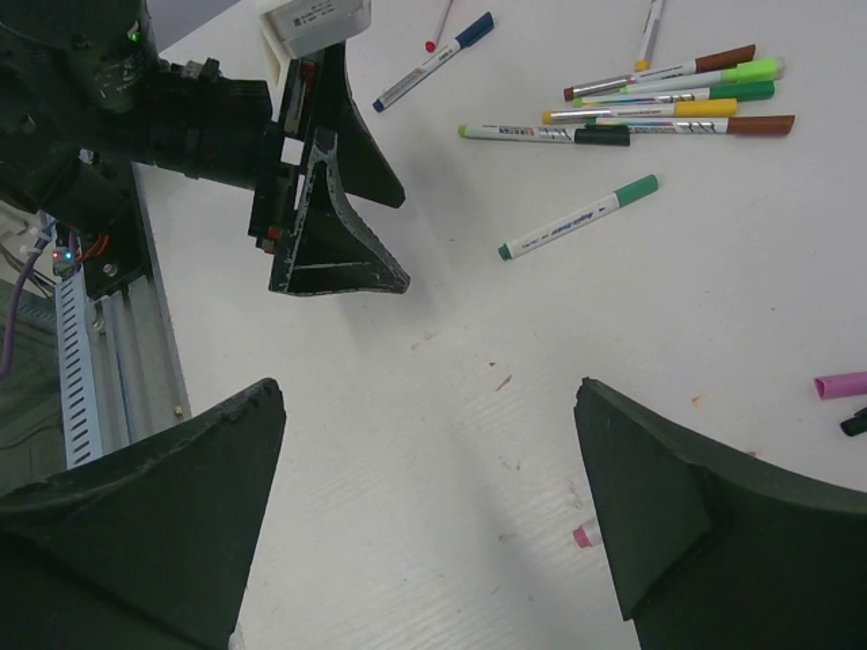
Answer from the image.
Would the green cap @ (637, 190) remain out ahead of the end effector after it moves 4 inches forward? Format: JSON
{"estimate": true}

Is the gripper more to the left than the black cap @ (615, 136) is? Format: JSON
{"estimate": true}

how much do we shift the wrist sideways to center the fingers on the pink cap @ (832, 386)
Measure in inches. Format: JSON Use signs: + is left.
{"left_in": -8.8}

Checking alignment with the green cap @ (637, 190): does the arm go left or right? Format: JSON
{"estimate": "right"}

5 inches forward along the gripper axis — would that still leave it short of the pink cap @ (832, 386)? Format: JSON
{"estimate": false}

